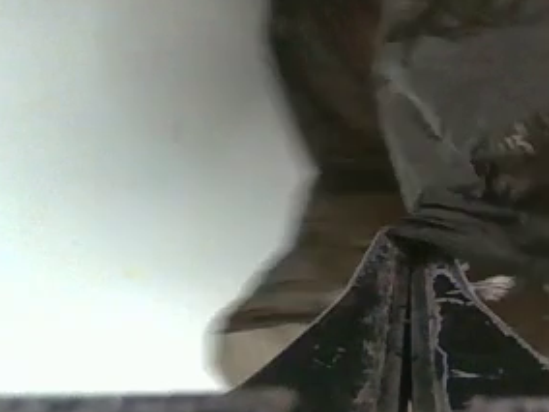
depth of the spot at x=169, y=368
Answer in mm. Just the number.
441
depth of the spot at x=118, y=175
Answer in mm. Just the number.
428
depth of the spot at x=161, y=175
Answer in mm. Just the number.
438
depth of the spot at x=174, y=4
Answer in mm. Just the number.
442
depth of the spot at x=524, y=382
Answer in mm. Just the number.
81
depth of the spot at x=445, y=372
Answer in mm. Just the number.
83
Distance between the spot at x=524, y=382 and the spot at x=161, y=175 please
Answer in mm. Just the number.
368
